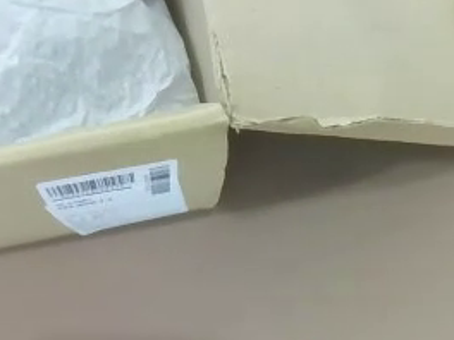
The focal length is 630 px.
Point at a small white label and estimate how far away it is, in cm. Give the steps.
Position in the image: (116, 198)
Opposite edges: (50, 211), (178, 185)
Apparent span = √((178 - 50)² + (211 - 185)²) = 131 px
True span ≈ 5.2 cm
Distance = focal length · true span / apparent span = 630 · 5.2 / 131 = 25.0 cm
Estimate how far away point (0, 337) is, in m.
0.281
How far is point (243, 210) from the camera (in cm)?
30.8
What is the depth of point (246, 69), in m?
0.200
